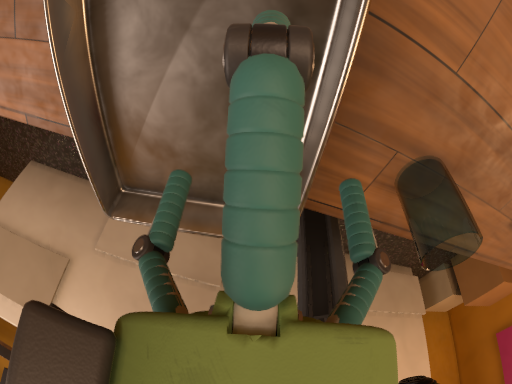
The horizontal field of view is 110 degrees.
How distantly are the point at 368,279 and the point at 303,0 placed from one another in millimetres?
212

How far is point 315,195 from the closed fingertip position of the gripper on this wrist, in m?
0.239

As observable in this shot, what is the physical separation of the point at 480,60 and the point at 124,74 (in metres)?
0.382

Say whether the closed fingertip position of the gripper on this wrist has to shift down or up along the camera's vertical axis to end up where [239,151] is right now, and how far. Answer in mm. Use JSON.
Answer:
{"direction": "down", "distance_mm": 19}

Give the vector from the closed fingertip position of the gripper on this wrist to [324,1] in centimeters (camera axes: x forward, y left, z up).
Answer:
(4.8, -5.2, 13.4)

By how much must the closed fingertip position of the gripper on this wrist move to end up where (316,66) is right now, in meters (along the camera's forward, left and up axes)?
(0.092, -0.050, 0.090)

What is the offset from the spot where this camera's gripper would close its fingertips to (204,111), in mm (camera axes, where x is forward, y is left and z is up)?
(136, 60, 59)

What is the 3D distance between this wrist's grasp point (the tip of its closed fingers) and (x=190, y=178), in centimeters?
5.1

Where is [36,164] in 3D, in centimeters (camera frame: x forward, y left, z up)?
(150.9, 164.4, 20.6)

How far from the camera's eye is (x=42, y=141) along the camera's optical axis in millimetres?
1383

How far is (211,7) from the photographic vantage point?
0.619 feet

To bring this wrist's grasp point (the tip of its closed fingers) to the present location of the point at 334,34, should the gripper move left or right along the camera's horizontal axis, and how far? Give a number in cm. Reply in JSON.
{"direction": "right", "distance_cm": 6.2}

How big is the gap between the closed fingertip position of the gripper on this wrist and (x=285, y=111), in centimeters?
9.0

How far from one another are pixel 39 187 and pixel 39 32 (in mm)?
1753

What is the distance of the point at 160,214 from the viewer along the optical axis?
129 millimetres

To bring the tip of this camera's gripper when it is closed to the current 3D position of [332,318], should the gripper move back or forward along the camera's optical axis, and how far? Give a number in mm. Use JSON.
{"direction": "back", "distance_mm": 40}

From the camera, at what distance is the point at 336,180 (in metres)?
0.333

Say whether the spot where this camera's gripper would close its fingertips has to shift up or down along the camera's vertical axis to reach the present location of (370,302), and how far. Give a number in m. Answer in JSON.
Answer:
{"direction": "down", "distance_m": 0.072}

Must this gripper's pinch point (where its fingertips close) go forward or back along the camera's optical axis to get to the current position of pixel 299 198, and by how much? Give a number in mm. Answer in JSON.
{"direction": "back", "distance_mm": 86}

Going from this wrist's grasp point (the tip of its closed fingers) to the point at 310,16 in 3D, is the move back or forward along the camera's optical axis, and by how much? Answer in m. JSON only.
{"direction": "forward", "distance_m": 0.059}
